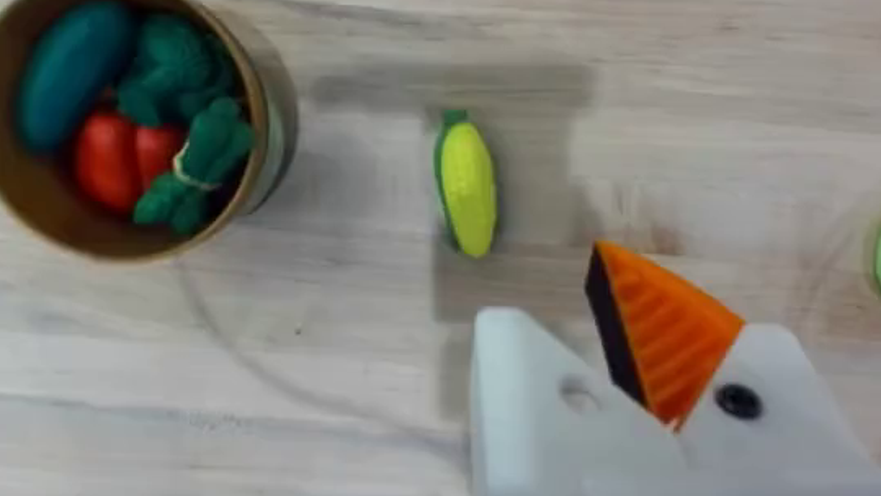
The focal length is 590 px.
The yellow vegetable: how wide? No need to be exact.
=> 4 centimeters
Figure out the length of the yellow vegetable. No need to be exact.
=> 9 centimeters
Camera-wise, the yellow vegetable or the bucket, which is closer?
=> the bucket
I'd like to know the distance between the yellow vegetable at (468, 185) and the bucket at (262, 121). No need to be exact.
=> 12 centimeters
